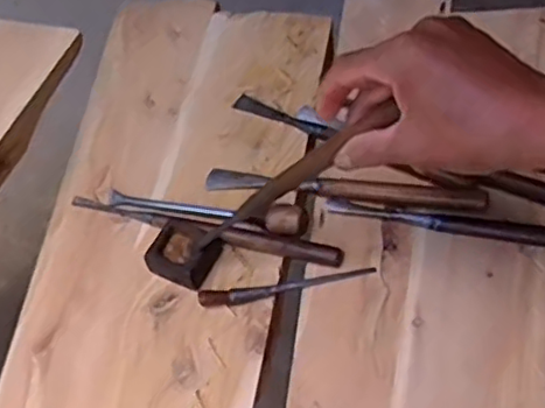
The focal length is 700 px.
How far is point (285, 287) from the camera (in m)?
0.572
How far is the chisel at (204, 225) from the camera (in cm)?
61.2
